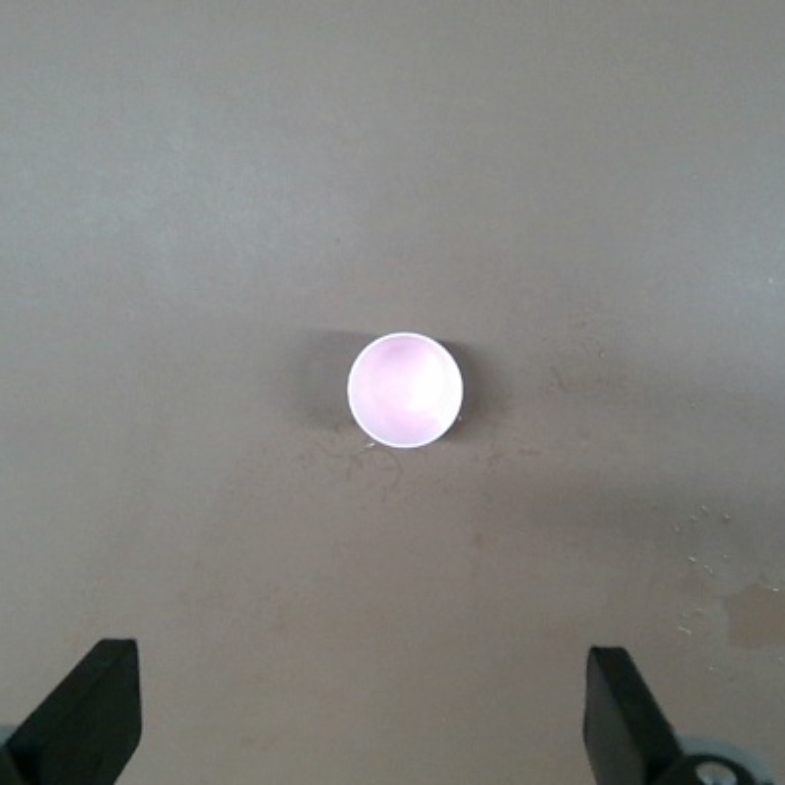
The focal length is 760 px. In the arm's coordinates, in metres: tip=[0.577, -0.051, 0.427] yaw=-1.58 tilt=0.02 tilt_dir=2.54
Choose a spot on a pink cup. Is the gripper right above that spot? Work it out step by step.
Pink cup: at (403, 387)
Going straight down, the gripper lands at: (406, 428)
Gap right in the picture ≈ -0.002 m
Gap up in the picture ≈ 0.029 m
Picture right, in the arm's axes = (cos(yaw), sin(yaw)) = (cos(-1.58), sin(-1.58)) = (-0.009, -1.000)
Picture up, in the arm's axes = (-sin(yaw), cos(yaw)) = (1.000, -0.009)
Move = gap right * picture right + gap up * picture up = -0.002 * (-0.009, -1.000) + 0.029 * (1.000, -0.009) = (0.029, 0.002) m
Goal = tip + move = (0.577, -0.051) + (0.029, 0.002) = (0.606, -0.049) m
Distance to move = sqrt(0.029^2 + 0.002^2) = 0.029 m
Lined up (within 0.02 m)? 0.029 >= 0.02, so no
